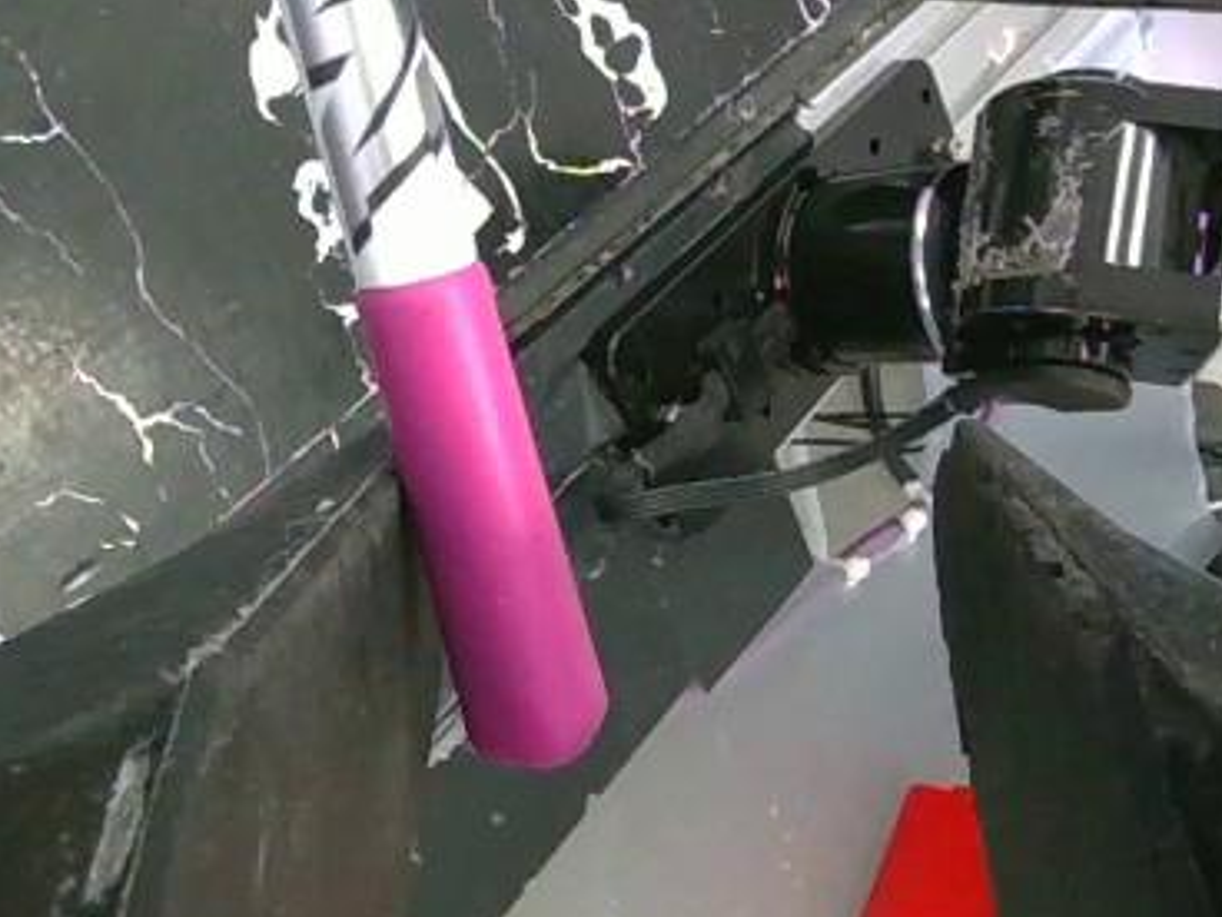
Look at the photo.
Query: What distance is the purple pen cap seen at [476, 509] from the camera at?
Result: 0.119 m
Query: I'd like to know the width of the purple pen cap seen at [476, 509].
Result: 0.012 m
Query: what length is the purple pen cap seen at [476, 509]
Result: 0.044 m
